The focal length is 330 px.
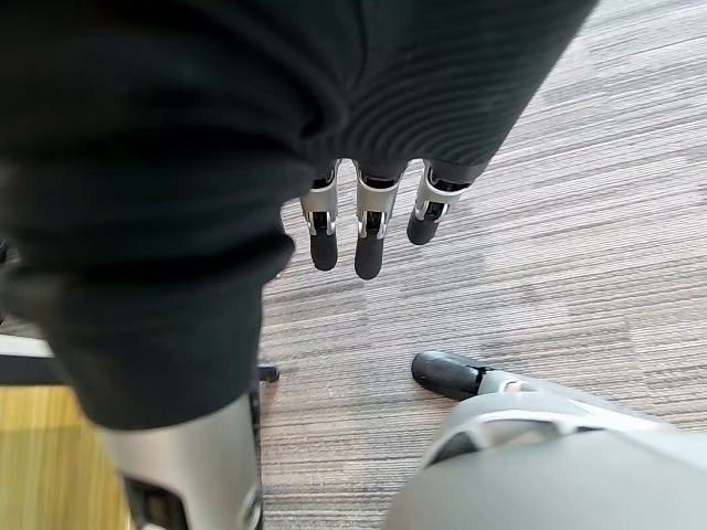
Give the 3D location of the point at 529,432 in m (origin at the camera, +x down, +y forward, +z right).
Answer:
(0.063, 0.135, 0.075)

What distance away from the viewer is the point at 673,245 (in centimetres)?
46.5

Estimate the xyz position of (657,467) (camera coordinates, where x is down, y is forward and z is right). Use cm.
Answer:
(6.2, 10.6, 10.2)

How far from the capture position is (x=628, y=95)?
53.2 cm

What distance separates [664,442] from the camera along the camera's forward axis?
12.1 cm

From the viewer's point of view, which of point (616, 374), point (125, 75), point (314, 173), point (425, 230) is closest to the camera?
point (125, 75)

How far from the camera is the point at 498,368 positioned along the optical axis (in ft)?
1.651

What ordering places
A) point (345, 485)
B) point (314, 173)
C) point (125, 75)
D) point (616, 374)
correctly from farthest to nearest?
1. point (345, 485)
2. point (616, 374)
3. point (314, 173)
4. point (125, 75)

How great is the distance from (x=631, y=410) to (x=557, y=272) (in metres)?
0.206

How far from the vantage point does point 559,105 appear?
1.856 ft

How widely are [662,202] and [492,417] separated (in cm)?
55.2

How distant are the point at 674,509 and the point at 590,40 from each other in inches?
29.95

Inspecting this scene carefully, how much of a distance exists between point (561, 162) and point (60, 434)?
2.456 feet

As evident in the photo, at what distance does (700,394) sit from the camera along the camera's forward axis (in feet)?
1.369

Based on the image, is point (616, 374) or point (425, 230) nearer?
point (425, 230)

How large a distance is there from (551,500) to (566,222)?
52.9 centimetres

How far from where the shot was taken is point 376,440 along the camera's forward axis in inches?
20.98

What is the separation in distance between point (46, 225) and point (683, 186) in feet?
2.298

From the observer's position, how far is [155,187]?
4.1 centimetres

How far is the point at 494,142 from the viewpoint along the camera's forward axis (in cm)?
8.7

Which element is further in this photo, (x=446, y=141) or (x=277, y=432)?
(x=277, y=432)

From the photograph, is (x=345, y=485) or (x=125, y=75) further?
(x=345, y=485)

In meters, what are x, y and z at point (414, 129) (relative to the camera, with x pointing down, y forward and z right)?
(-0.031, 0.071, 0.015)
